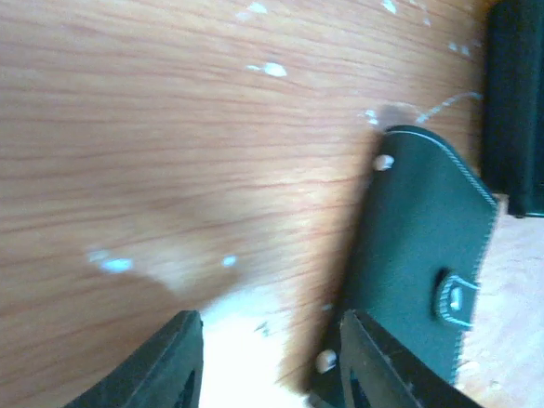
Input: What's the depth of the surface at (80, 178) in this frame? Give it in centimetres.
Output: About 8.2 cm.
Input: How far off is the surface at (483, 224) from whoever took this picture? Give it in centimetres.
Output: About 15.9 cm.
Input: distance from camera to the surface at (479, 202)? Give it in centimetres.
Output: About 15.5 cm.
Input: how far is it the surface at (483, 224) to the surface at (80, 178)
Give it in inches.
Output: About 6.2 in.
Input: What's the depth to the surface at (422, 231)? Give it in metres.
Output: About 0.132 m.
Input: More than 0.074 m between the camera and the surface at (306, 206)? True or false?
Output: True.
